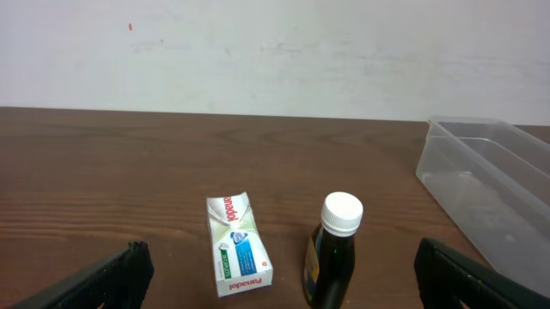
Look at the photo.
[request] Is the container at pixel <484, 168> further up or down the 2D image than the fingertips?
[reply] The container at pixel <484, 168> is further up in the 2D image.
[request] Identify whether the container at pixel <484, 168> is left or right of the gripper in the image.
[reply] Horizontally, the container at pixel <484, 168> is offset from the gripper to the right.
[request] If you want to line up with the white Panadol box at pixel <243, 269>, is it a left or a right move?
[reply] Relative to the end effector, the white Panadol box at pixel <243, 269> falls on the left.
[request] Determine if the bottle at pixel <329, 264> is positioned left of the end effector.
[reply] No
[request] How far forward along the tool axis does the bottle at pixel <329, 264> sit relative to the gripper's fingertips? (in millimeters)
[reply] Ignoring sideways offset, the bottle at pixel <329, 264> is ahead of the fingertips along the gripper's axis by 89 millimeters.
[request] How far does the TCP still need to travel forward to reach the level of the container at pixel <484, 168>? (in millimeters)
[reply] To be level with the container at pixel <484, 168>, the gripper must still advance 200 millimeters.
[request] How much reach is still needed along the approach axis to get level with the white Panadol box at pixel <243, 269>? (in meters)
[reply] The approach depth from the fingertips to the white Panadol box at pixel <243, 269> is about 0.107 meters.
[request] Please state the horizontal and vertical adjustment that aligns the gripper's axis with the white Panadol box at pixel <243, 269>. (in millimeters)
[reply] The sideways and vertical offset from the gripper's axis to the white Panadol box at pixel <243, 269> is 29 millimeters to the left and 128 millimeters down.
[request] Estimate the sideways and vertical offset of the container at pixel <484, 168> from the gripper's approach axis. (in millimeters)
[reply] Aligning the claw with the container at pixel <484, 168> in the end effector's frame takes 231 millimeters to the right and 77 millimeters down.
